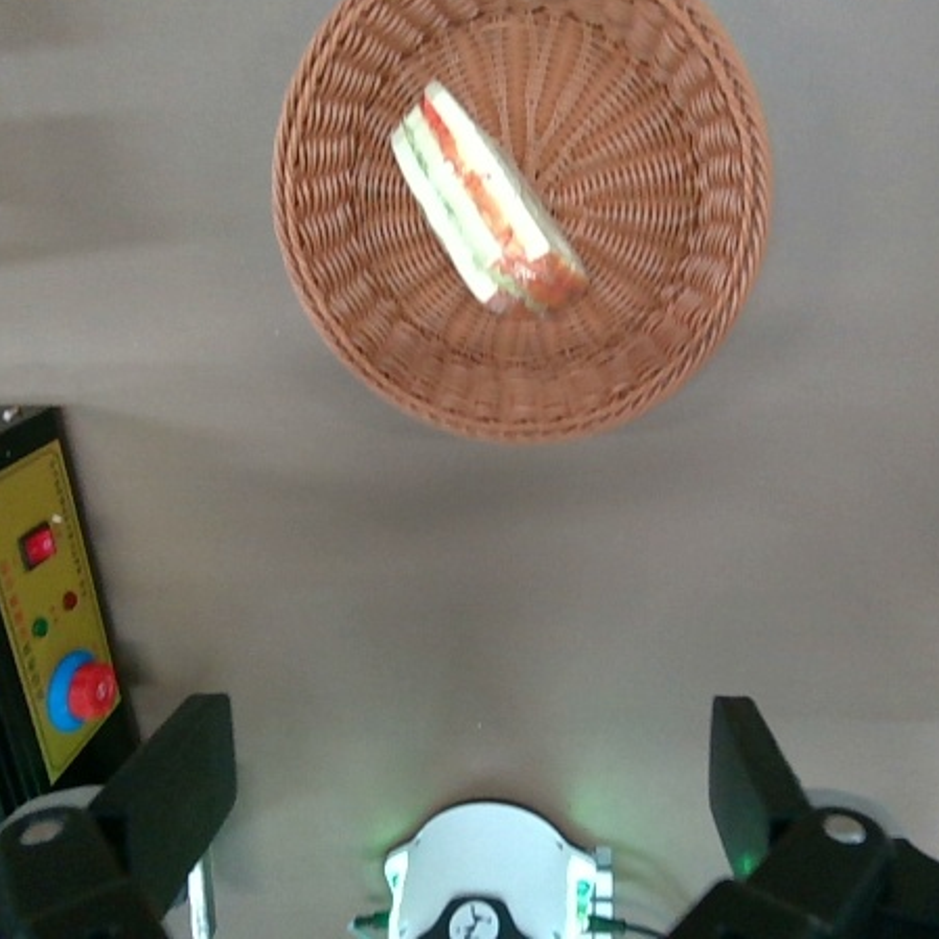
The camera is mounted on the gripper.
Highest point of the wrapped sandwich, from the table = 12.8 centimeters
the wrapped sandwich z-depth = 42.2 centimeters
